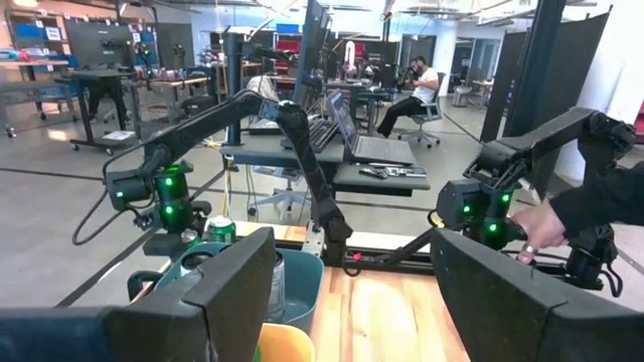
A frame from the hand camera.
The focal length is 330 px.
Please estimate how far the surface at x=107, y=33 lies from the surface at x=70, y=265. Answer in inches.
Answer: About 119.4 inches.
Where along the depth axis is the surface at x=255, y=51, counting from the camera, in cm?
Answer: About 121.6 centimetres.
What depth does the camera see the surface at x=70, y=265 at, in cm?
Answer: About 205.1 centimetres.
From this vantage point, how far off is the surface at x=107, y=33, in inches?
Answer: About 149.4 inches.
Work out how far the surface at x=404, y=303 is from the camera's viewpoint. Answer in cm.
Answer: About 70.5 centimetres.
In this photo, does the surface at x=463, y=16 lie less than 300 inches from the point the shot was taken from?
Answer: Yes.
